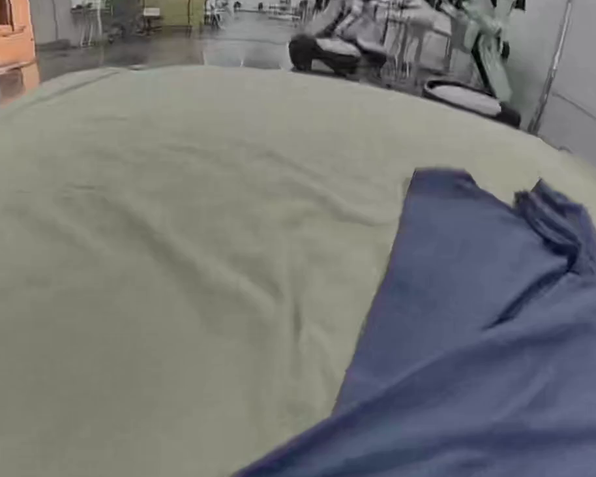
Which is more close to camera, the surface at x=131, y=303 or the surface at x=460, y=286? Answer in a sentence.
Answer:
The nearer to the camera, of the surface at x=131, y=303 and the surface at x=460, y=286, is the surface at x=131, y=303.
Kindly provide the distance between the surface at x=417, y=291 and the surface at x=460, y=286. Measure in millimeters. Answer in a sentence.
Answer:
Measured point to point, the surface at x=417, y=291 and the surface at x=460, y=286 are 42mm apart.
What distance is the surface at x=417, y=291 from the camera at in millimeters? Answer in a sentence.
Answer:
From where the picture was taken, the surface at x=417, y=291 is about 260mm away.
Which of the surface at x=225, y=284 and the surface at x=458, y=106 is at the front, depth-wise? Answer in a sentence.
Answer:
Between the surface at x=458, y=106 and the surface at x=225, y=284, the nearer to the camera turns out to be the surface at x=225, y=284.
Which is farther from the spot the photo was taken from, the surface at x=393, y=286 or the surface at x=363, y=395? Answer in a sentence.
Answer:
Between the surface at x=393, y=286 and the surface at x=363, y=395, the object deeper in the scene is the surface at x=393, y=286.
